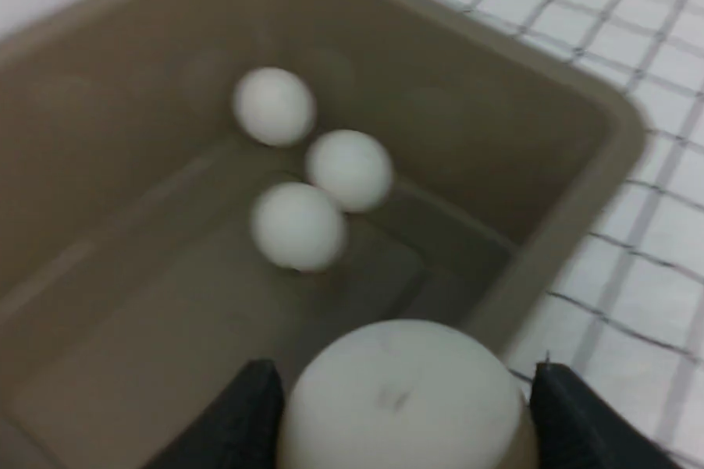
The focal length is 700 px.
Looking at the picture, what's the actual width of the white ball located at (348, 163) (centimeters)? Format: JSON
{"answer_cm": 4.4}
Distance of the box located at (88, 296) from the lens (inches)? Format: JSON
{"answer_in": 12.7}
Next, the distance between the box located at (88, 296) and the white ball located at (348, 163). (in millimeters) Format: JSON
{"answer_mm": 134}
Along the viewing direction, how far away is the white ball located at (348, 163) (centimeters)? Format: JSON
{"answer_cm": 33.5}
